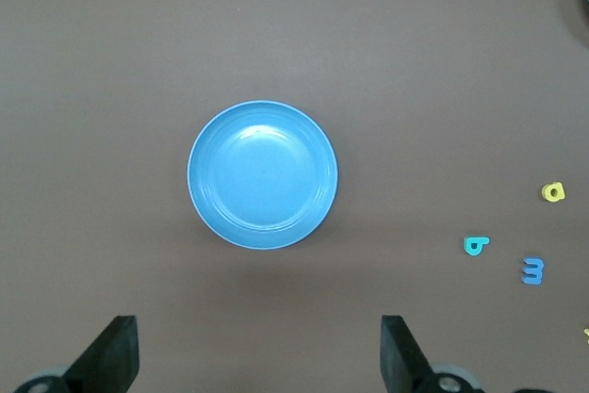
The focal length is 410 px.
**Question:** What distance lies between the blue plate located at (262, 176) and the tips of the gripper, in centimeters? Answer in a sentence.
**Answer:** The distance separating the blue plate from the fingertips is 40.1 cm.

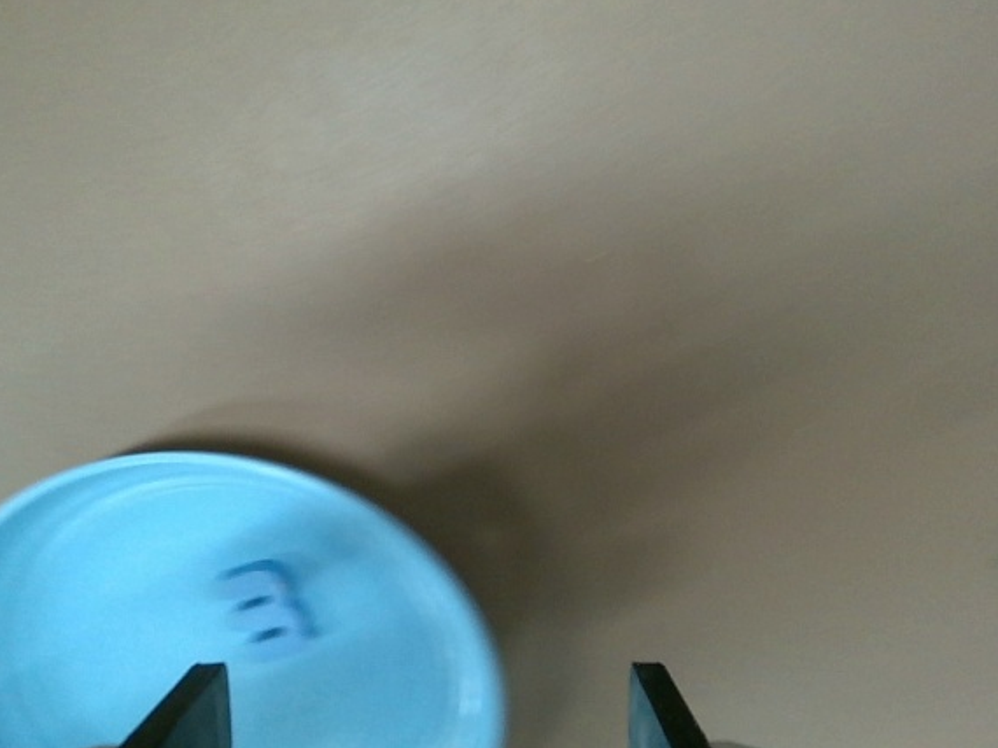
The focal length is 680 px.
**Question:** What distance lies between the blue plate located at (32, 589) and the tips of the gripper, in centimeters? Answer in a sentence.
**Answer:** The distance separating the blue plate located at (32, 589) from the fingertips is 16.6 cm.

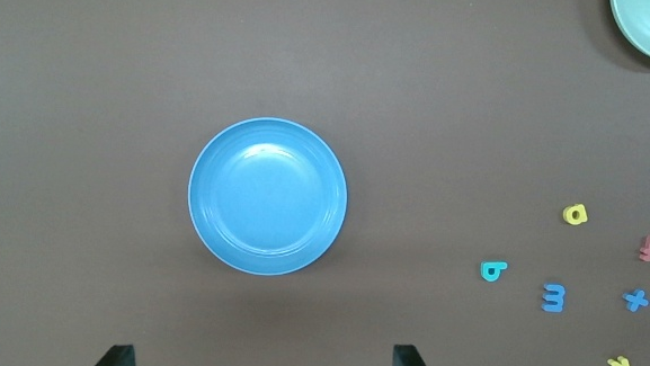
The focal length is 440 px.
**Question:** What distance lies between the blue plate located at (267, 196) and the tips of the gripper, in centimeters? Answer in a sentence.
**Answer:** The distance separating the blue plate from the fingertips is 40.1 cm.

